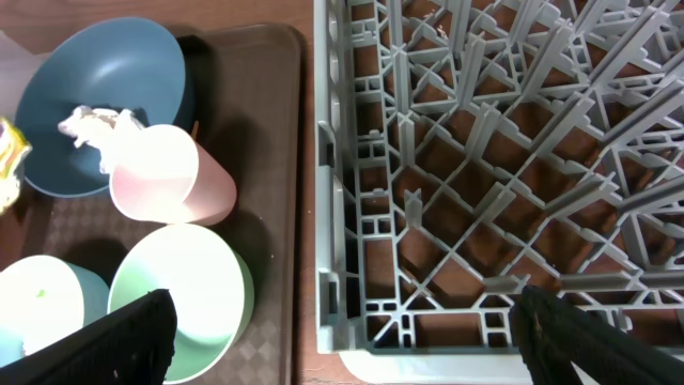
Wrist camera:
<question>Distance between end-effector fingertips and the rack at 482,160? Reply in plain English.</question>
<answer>The rack at 482,160 is located 0.230 m from the end effector's fingertips.</answer>
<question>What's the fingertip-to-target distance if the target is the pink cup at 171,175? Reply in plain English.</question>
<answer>The Euclidean distance from the gripper fingertips to the pink cup at 171,175 is 0.253 m.</answer>
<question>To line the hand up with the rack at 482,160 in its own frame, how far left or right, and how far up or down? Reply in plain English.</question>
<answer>Aligning the claw with the rack at 482,160 in the gripper's own frame takes 0.116 m to the right and 0.024 m down.</answer>
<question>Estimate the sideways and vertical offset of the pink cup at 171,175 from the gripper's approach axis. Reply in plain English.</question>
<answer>The sideways and vertical offset from the gripper's axis to the pink cup at 171,175 is 0.145 m to the left and 0.041 m down.</answer>
